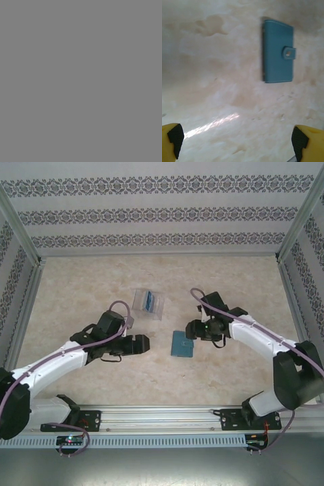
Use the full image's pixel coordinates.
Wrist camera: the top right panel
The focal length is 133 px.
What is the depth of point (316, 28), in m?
0.32
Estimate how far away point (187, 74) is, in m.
0.16
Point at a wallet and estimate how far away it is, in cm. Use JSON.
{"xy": [278, 55], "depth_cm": 23.0}
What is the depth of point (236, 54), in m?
0.20
